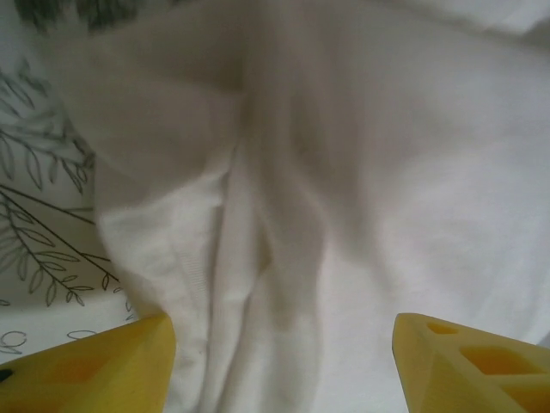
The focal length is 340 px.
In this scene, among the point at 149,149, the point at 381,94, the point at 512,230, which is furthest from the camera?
the point at 512,230

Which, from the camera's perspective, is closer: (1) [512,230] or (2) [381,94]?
(2) [381,94]

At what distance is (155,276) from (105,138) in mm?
39

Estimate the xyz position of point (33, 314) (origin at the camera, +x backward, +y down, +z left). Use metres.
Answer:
(-0.090, 0.029, 0.067)

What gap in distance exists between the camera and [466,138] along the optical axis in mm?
122

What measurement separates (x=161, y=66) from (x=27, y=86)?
1.00 inches

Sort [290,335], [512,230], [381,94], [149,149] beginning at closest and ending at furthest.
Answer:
[149,149] → [381,94] → [290,335] → [512,230]

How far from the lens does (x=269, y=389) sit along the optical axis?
0.439 ft

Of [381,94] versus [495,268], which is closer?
[381,94]

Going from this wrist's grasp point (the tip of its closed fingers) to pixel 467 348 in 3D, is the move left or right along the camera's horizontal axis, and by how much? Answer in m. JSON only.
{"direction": "right", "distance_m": 0.038}

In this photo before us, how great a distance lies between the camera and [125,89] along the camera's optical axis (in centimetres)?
7.0

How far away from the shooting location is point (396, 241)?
0.412 ft

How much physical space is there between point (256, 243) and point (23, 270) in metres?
0.060

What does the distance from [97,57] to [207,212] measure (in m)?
0.044

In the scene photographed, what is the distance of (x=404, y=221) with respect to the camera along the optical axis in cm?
12.4

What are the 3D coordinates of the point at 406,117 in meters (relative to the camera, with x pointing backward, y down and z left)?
(-0.107, -0.029, -0.041)

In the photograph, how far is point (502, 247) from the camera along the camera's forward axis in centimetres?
16.5

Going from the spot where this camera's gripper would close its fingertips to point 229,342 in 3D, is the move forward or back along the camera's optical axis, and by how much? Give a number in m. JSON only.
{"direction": "forward", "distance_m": 0.021}

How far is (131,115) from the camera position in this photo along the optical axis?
7.3 centimetres

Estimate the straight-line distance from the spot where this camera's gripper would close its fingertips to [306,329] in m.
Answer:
0.031

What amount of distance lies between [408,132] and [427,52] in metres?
0.024

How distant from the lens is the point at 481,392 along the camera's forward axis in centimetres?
5.5

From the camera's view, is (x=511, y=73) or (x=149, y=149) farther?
(x=511, y=73)

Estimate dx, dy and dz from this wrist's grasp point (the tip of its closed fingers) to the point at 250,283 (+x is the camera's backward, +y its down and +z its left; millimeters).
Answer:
(-14, -10, 11)

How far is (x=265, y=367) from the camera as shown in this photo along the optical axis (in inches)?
4.95

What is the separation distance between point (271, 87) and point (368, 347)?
0.123 m

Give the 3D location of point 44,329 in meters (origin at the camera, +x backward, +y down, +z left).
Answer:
(-0.094, 0.035, 0.066)
